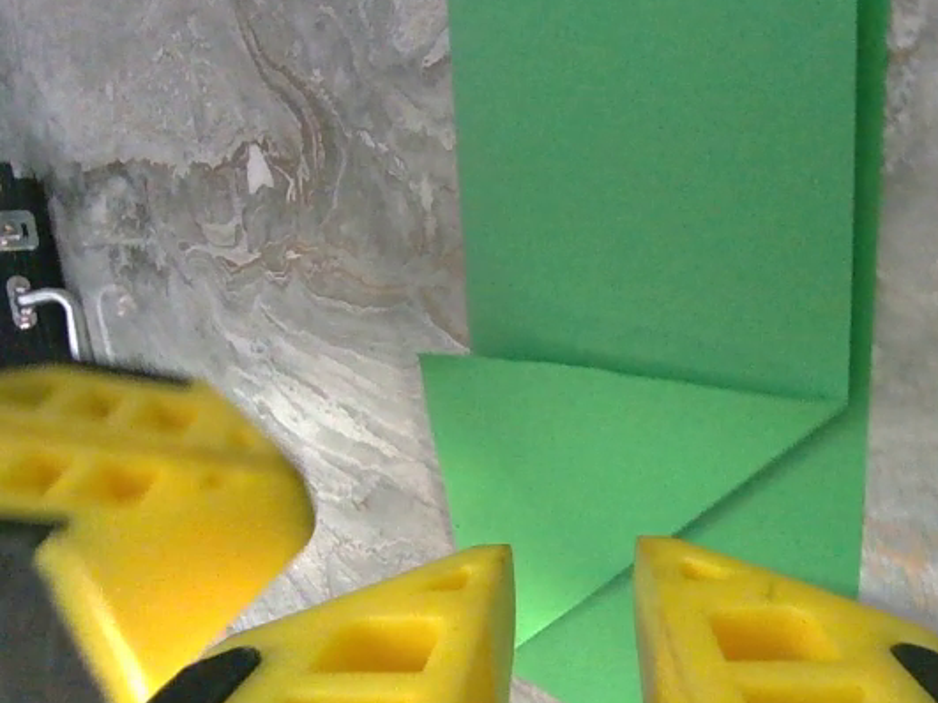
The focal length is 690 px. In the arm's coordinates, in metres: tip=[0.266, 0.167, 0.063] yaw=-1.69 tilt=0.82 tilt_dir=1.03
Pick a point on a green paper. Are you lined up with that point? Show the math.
Green paper: at (590, 435)
Going straight down, the gripper lands at: (755, 474)
Error right in the image ≈ -0.039 m
Error up in the image ≈ 0.000 m
Image right, in the arm's axes = (cos(yaw), sin(yaw)) = (cos(-1.69), sin(-1.69)) = (-0.119, -0.993)
Image up, in the arm's axes = (-sin(yaw), cos(yaw)) = (0.993, -0.119)
Move = error right · image right + error up · image up = -0.039 · (-0.119, -0.993) + 0.000 · (0.993, -0.119) = (0.005, 0.039) m
Target = tip + move = (0.266, 0.167) + (0.005, 0.039) = (0.271, 0.206) m
Distance to move = √(0.005² + 0.039²) = 0.039 m
Lined up (within 0.02 m)? 0.039 ≥ 0.02, so no
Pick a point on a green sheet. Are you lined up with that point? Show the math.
Green sheet: at (668, 119)
Going straight down, the gripper lands at: (755, 474)
Error right in the image ≈ -0.019 m
Error up in the image ≈ 0.066 m
Image right, in the arm's axes = (cos(yaw), sin(yaw)) = (cos(-1.69), sin(-1.69)) = (-0.119, -0.993)
Image up, in the arm's axes = (-sin(yaw), cos(yaw)) = (0.993, -0.119)
Move = error right · image right + error up · image up = -0.019 · (-0.119, -0.993) + 0.066 · (0.993, -0.119) = (0.068, 0.011) m
Target = tip + move = (0.266, 0.167) + (0.068, 0.011) = (0.334, 0.178) m
Distance to move = √(0.068² + 0.011²) = 0.069 m
Lined up (within 0.02 m)? 0.069 ≥ 0.02, so no
